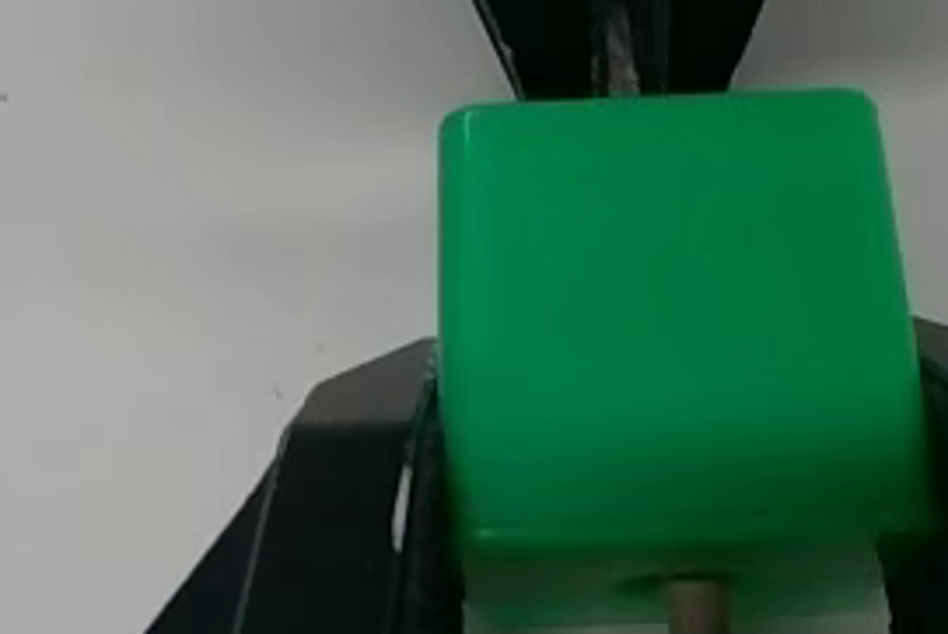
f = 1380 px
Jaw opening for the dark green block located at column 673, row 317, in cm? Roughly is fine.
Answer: 3 centimeters.
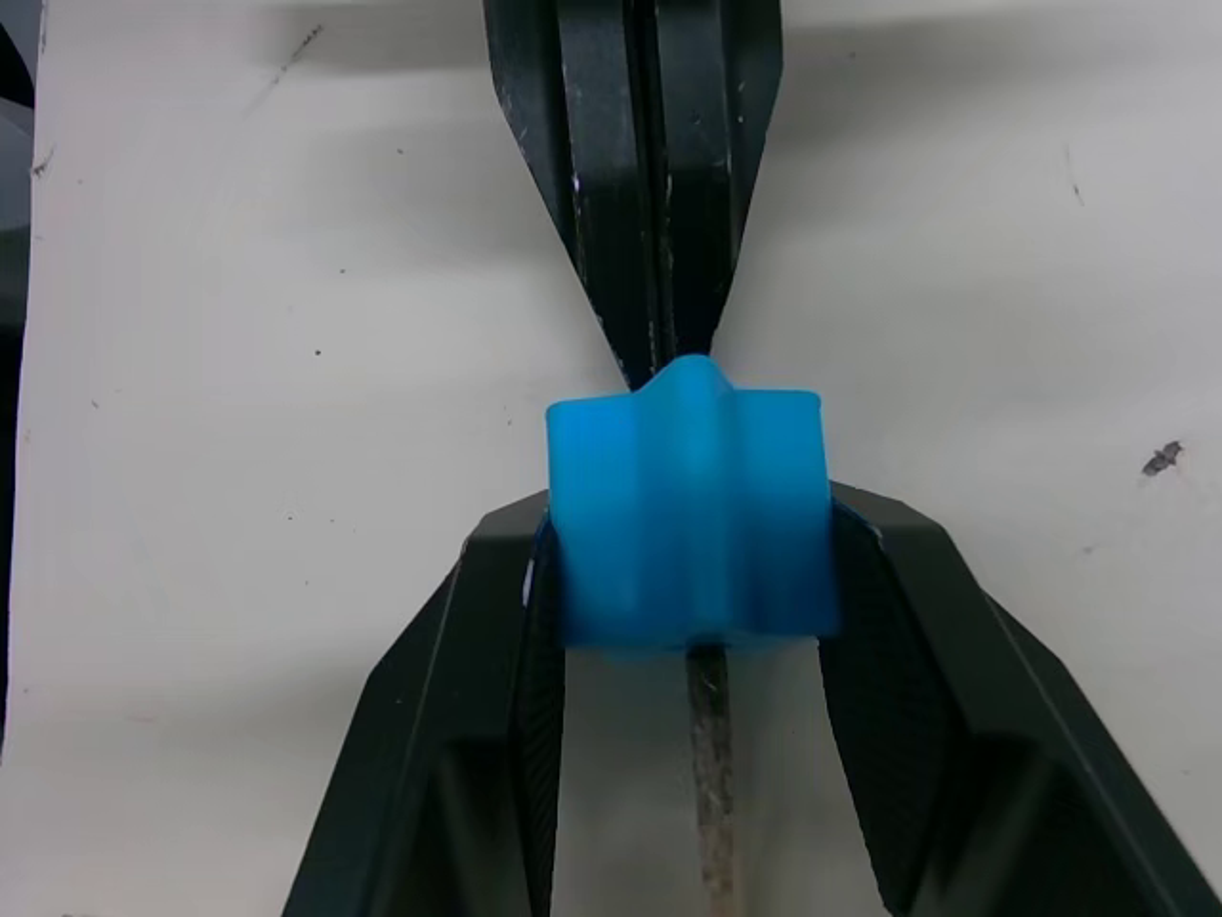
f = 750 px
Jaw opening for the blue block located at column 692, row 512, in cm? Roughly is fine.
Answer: 3 centimeters.
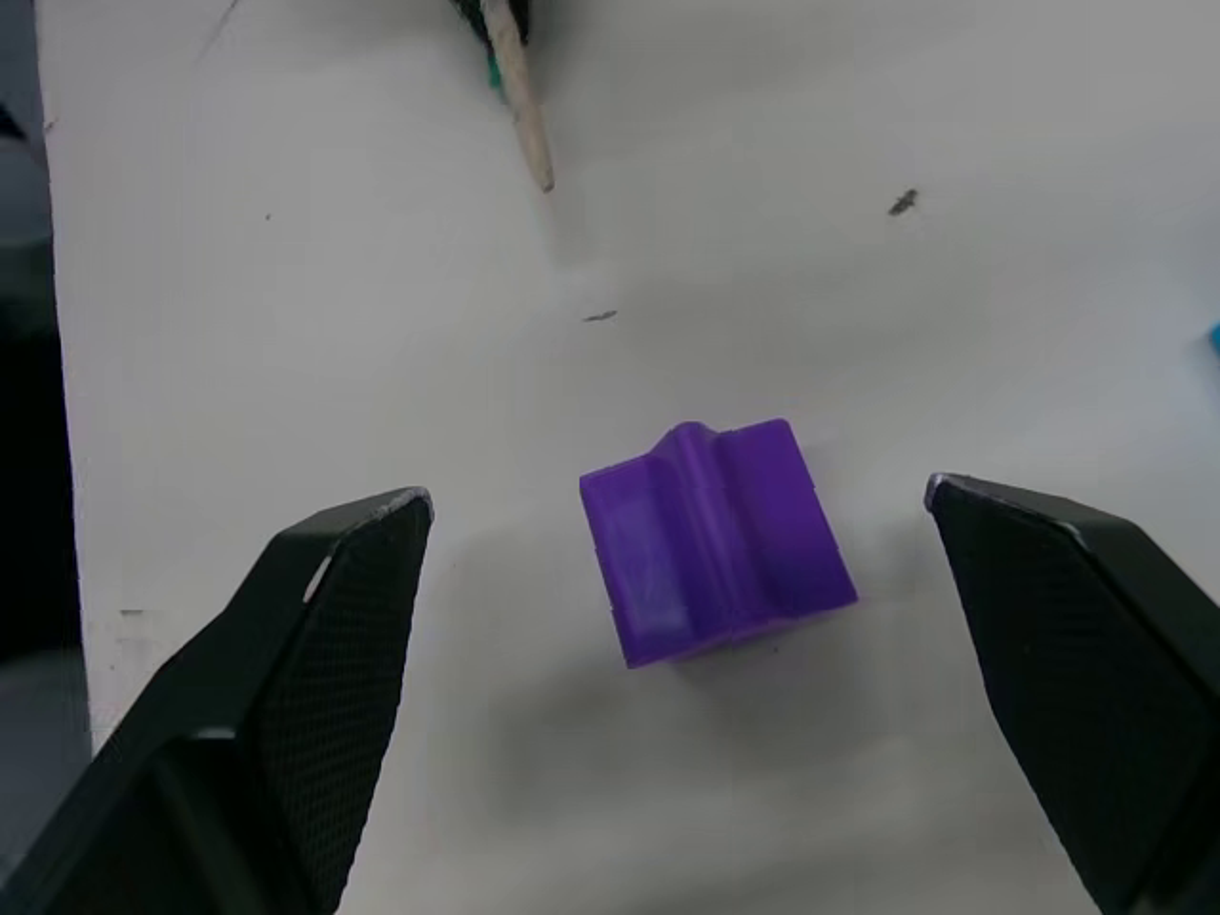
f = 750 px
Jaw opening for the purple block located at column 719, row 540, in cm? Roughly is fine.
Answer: 3 centimeters.
